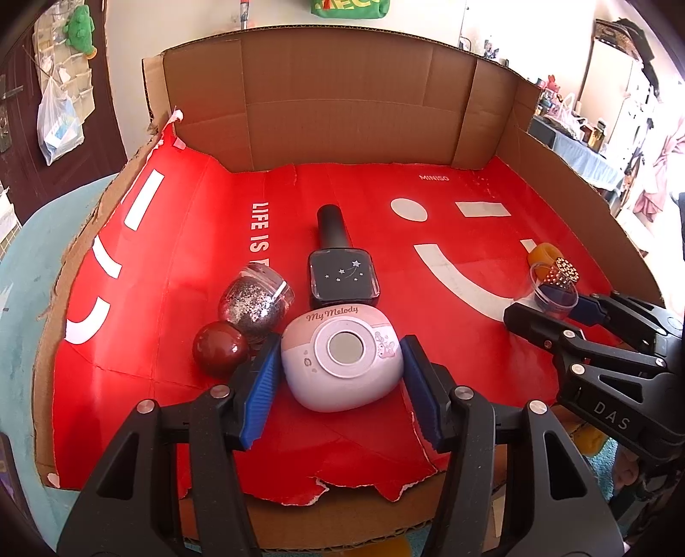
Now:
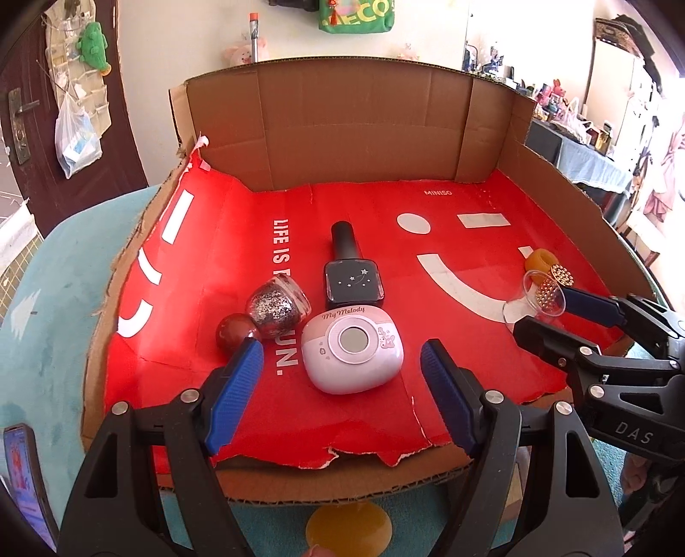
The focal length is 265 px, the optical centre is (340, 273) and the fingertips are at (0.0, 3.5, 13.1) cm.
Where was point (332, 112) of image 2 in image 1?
[321, 86]
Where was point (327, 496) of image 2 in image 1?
[317, 543]
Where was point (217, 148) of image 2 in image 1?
[193, 124]
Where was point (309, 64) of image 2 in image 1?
[299, 32]
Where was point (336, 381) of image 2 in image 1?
[324, 397]
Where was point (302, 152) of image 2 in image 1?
[286, 129]
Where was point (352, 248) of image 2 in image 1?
[342, 235]
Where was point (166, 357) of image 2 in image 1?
[125, 365]
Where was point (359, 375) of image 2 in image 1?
[352, 389]
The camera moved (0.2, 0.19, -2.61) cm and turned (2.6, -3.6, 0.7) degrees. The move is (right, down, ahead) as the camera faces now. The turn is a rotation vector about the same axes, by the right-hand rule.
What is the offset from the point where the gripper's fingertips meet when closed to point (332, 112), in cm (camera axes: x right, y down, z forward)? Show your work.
Match in image 1: (321, 86)
Lens distortion: too large to triangulate
Depth ≈ 21.7 cm
Right of the camera ≈ -0.8 cm
Down from the camera ≈ -15.2 cm
From the fingertips = (right, down, depth) − fingertips = (-0.8, -15.2, 21.7) − (0.0, 3.5, 13.1) = (-0.8, -18.7, 8.6) cm
Between the fingers? no
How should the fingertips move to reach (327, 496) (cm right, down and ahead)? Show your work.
Match in image 1: (317, 543)
Lens distortion: too large to triangulate
Depth ≈ 6.8 cm
Right of the camera ≈ -0.4 cm
Down from the camera ≈ 7.8 cm
From the fingertips = (right, down, depth) − fingertips = (-0.4, 7.8, 6.8) − (0.0, 3.5, 13.1) = (-0.4, 4.3, -6.3) cm
Between the fingers? no
